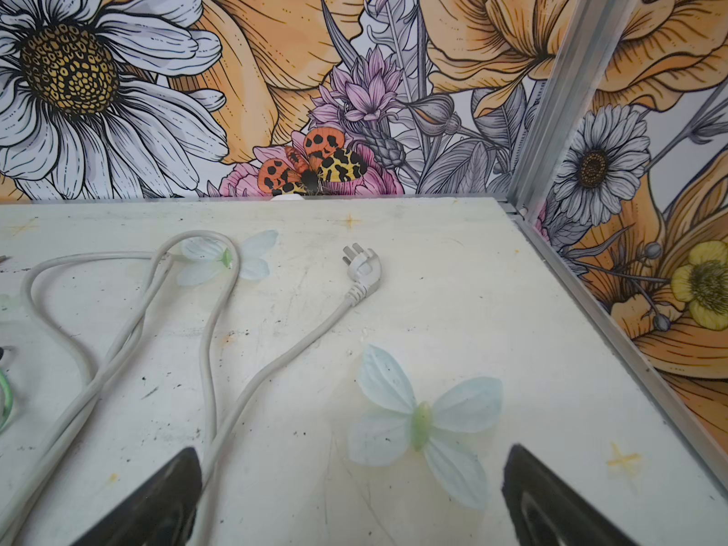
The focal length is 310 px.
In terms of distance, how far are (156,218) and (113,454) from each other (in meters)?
0.268

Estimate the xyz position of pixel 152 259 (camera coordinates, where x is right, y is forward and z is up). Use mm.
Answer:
(-215, 302, 12)

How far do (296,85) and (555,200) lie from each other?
1.192ft

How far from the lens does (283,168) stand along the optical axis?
1.404 ft

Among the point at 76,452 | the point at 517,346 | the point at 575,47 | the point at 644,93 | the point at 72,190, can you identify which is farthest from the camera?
the point at 72,190

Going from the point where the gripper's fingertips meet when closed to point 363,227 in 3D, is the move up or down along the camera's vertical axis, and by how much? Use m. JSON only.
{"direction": "up", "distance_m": 0.104}

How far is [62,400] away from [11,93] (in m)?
0.365

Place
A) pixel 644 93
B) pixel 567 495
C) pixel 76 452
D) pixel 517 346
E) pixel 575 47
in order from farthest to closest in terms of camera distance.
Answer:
pixel 575 47 → pixel 644 93 → pixel 517 346 → pixel 76 452 → pixel 567 495

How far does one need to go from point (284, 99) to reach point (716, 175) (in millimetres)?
412

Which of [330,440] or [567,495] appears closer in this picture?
[567,495]

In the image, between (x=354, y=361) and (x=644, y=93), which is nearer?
(x=354, y=361)

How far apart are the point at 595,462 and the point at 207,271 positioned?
33.8 cm

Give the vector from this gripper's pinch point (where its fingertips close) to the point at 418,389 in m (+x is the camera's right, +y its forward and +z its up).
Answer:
(0.044, 0.127, -0.024)

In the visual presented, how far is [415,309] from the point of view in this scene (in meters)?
0.276

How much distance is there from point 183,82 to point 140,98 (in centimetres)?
5.6

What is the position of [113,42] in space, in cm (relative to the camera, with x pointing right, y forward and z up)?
(-26.8, 32.8, 22.9)

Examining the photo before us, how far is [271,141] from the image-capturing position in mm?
405

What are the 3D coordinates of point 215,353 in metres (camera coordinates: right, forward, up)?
(-0.116, 0.231, -0.059)

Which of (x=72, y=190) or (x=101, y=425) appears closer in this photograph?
(x=101, y=425)

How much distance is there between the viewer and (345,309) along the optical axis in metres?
0.269

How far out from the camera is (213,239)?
0.338 m

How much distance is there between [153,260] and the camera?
0.302m

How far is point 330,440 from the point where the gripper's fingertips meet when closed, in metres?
0.109

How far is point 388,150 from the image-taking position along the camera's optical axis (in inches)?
16.84

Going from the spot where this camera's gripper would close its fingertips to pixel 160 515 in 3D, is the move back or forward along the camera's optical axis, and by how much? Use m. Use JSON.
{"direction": "back", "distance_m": 0.024}

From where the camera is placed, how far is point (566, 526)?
6.4cm

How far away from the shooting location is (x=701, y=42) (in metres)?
0.269
